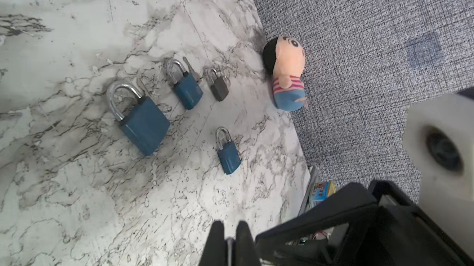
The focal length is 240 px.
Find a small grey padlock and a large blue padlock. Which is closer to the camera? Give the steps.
Small grey padlock: pixel (218, 85), depth ~ 38.5 cm
Large blue padlock: pixel (143, 125), depth ~ 23.7 cm
Depths: 23.7 < 38.5
Answer: large blue padlock
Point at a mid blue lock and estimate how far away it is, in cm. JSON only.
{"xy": [230, 160], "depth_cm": 34.8}
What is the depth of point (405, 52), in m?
0.60
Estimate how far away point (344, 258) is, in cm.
16.5
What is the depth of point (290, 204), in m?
0.51
